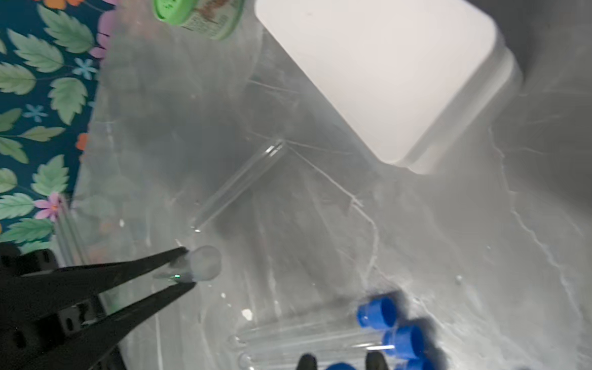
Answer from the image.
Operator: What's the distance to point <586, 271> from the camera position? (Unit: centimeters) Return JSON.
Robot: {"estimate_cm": 13.1}
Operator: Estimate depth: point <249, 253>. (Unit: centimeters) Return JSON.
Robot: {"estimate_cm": 28.7}
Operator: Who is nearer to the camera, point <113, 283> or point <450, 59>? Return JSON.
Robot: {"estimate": "point <450, 59>"}
